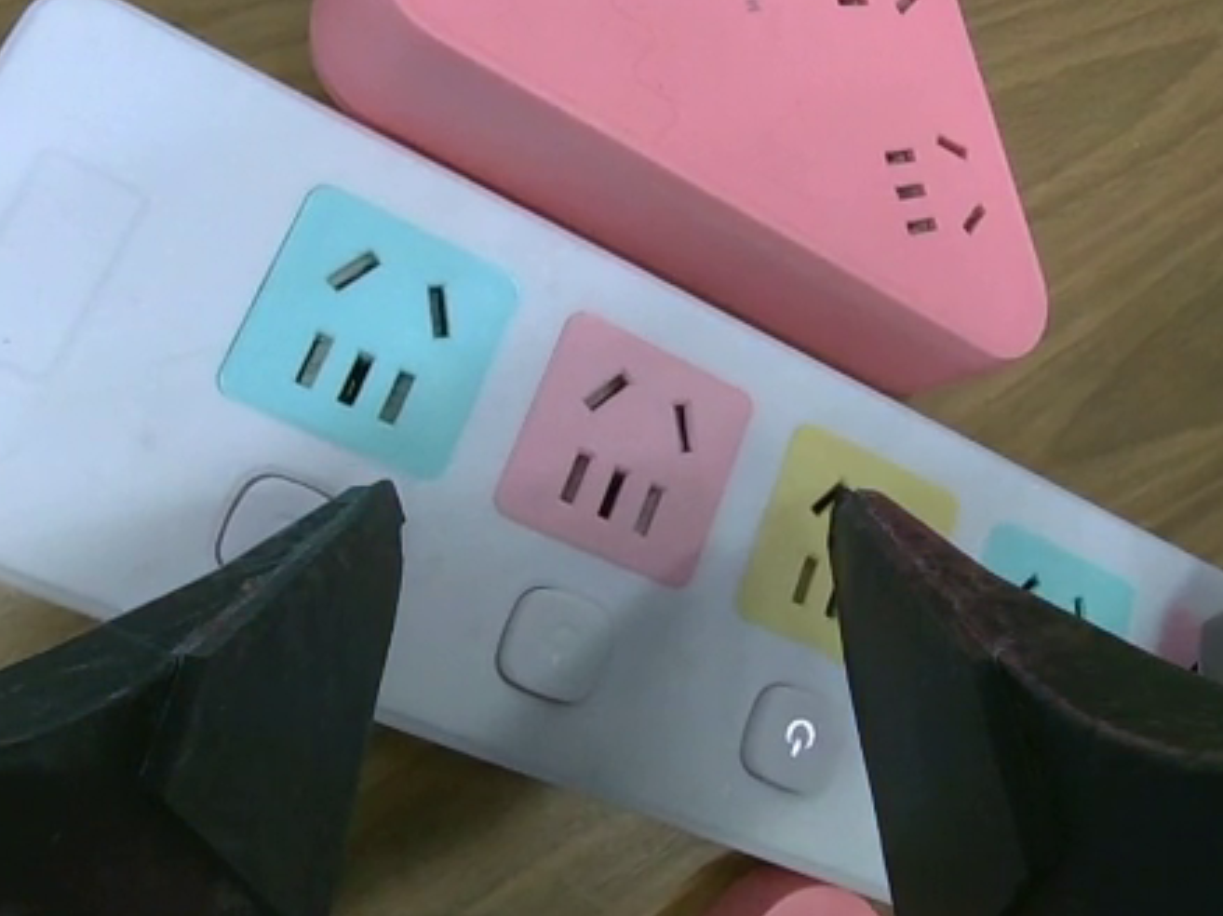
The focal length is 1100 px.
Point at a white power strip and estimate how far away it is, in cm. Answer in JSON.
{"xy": [166, 305], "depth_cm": 14.5}
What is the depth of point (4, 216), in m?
0.139
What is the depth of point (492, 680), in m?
0.155
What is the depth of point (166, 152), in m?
0.148
